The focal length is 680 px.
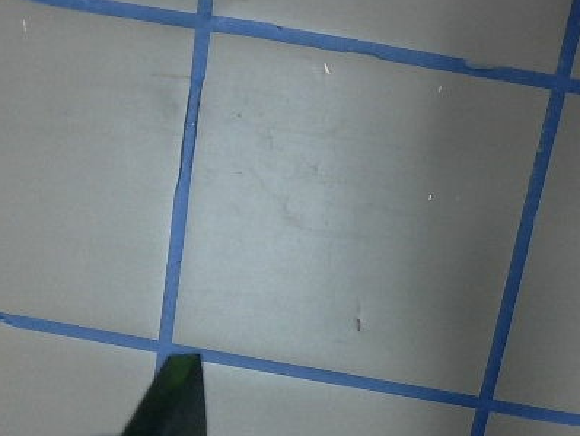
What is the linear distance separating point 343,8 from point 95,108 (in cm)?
18.1

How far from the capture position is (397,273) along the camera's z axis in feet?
1.568

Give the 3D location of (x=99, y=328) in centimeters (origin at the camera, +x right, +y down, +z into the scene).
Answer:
(-13.8, 8.1, 51.8)

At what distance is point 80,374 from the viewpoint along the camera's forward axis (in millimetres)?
529

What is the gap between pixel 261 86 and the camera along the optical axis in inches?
18.03

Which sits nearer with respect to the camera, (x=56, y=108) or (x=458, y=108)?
(x=458, y=108)

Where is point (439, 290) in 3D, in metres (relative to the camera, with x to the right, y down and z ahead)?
(0.106, 0.052, 0.477)

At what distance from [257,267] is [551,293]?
209mm

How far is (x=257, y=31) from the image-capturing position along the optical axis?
17.70 inches

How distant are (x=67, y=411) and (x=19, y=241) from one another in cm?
13.6

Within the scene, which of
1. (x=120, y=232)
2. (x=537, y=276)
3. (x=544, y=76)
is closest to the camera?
(x=544, y=76)

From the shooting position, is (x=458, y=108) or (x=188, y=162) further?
(x=188, y=162)

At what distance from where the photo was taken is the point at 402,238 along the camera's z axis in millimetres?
471

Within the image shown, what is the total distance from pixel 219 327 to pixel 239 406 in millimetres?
64

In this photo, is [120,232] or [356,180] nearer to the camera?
[356,180]

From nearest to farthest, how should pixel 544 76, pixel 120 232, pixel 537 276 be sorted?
pixel 544 76 → pixel 537 276 → pixel 120 232

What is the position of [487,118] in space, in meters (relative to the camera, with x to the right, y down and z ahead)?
(0.131, -0.066, 0.443)

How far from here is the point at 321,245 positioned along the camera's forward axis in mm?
480

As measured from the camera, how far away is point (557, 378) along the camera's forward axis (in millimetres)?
482

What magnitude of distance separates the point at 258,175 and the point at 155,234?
3.38 inches

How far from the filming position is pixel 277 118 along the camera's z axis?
0.462 meters

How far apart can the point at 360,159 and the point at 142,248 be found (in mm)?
168

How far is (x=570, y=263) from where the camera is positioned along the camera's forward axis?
0.460m
